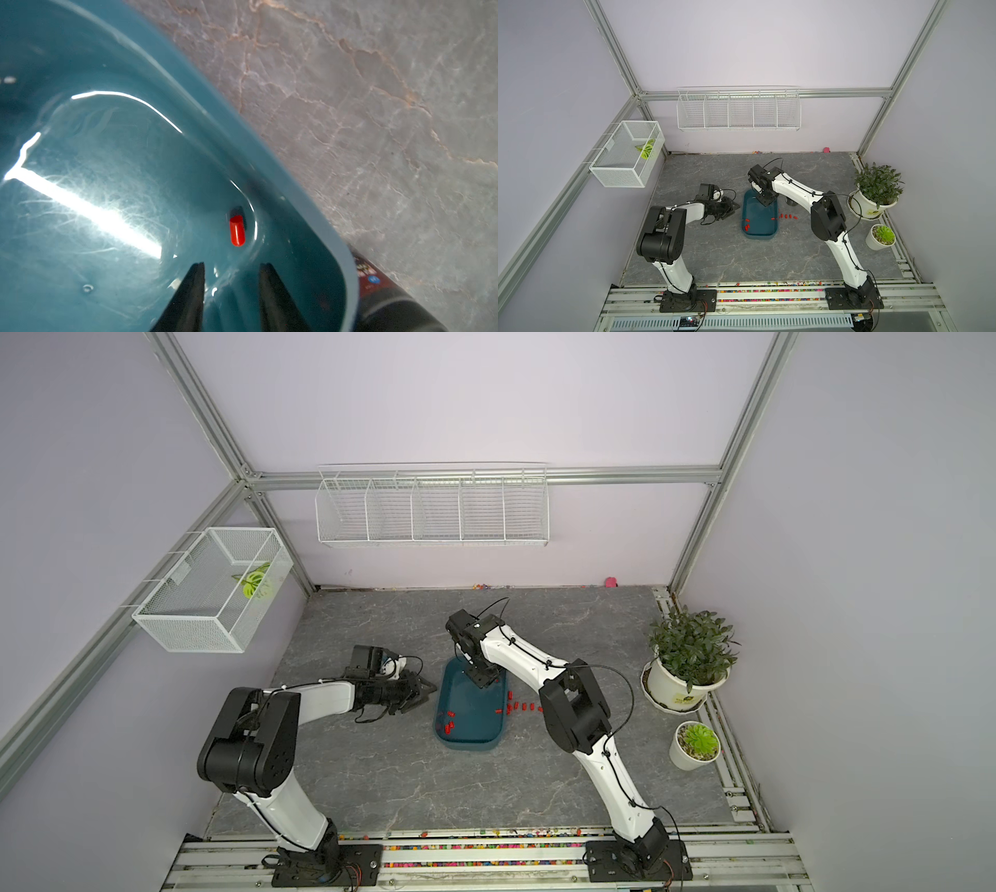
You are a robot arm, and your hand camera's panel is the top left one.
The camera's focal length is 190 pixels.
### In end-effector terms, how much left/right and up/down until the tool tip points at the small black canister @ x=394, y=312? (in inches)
3.8 inches to the right, 1.4 inches down

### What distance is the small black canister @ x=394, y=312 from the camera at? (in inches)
4.5 inches

